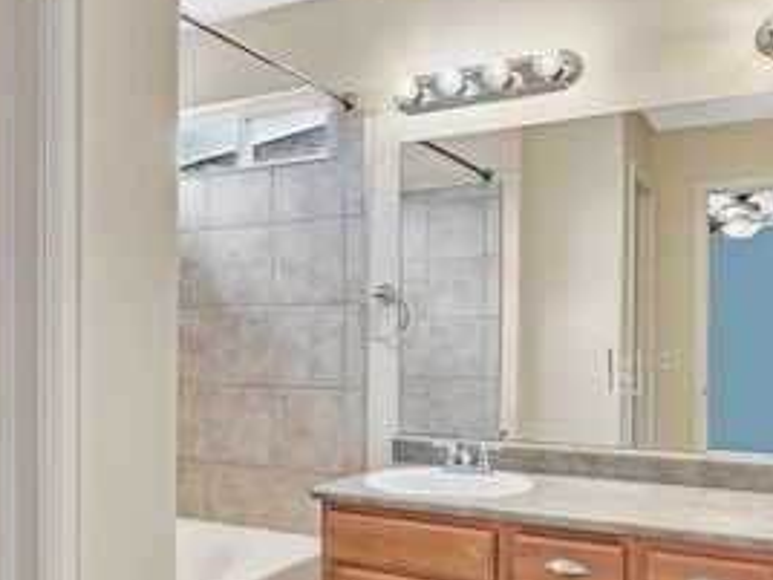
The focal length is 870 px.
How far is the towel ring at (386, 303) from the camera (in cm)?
310.7
